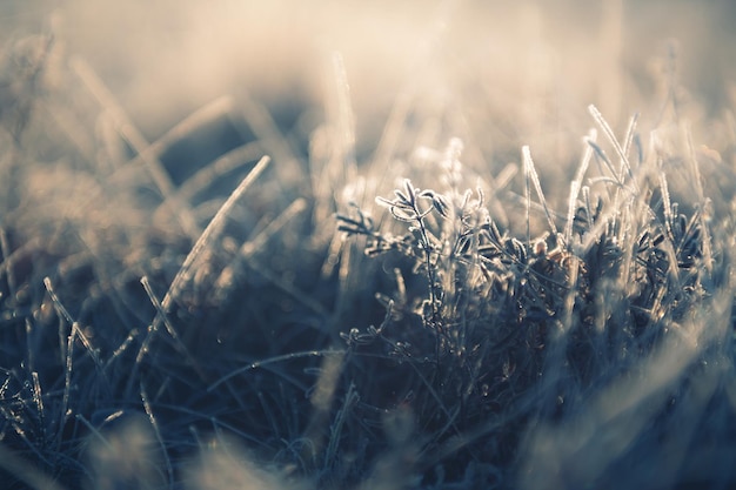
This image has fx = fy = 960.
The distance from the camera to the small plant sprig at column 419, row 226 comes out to 0.305 meters.
